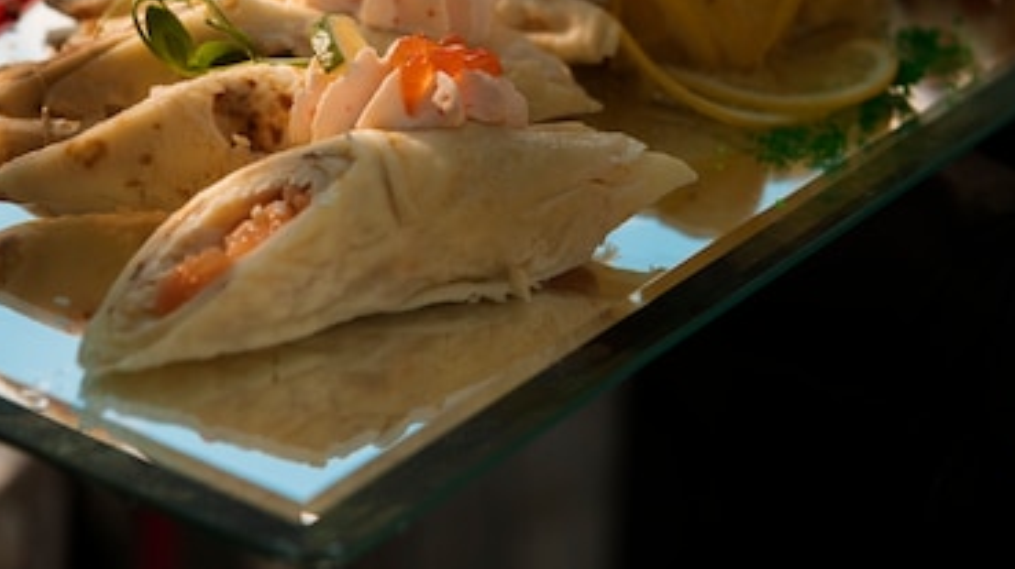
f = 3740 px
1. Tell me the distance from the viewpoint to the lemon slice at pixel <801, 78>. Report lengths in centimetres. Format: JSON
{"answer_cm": 81.8}
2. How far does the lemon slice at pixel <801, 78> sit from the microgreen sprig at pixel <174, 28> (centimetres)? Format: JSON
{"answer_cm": 14.7}
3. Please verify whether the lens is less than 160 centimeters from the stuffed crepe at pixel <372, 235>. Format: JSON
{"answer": true}
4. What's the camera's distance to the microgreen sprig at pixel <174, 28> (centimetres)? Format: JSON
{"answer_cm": 76.0}
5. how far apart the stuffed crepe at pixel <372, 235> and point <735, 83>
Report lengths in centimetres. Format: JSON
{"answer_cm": 14.2}
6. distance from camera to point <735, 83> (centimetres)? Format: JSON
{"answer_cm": 81.2}
